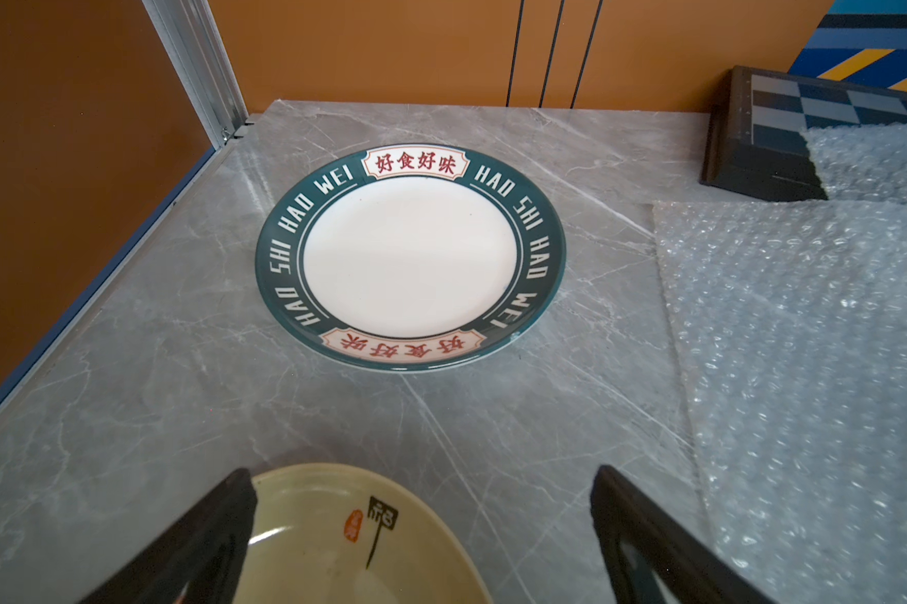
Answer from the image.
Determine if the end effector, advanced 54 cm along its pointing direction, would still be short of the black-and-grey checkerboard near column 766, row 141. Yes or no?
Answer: No.
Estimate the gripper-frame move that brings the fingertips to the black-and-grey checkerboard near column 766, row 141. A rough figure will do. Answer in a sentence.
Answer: The TCP reaches the black-and-grey checkerboard near column 766, row 141 after a tool-frame translation of 26 cm right, 6 cm up and 22 cm forward.
